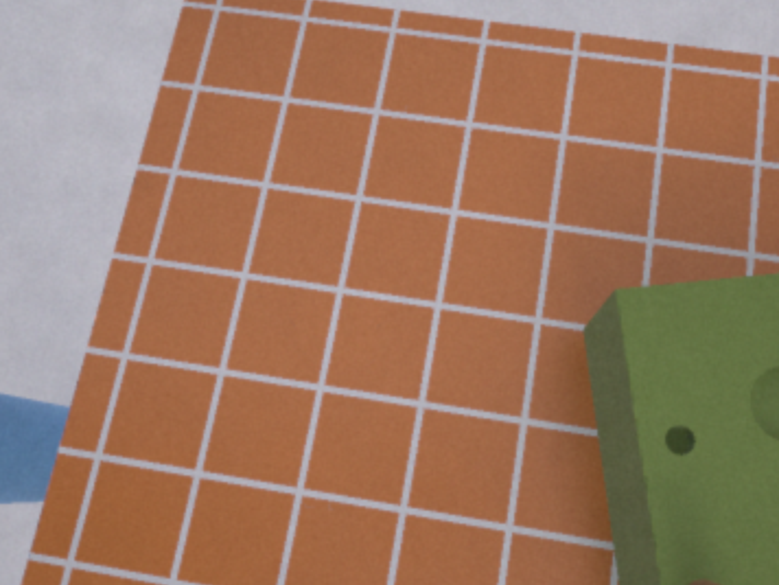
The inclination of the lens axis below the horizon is 73°.
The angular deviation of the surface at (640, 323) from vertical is 90°.
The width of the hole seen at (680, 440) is 0.01 m.
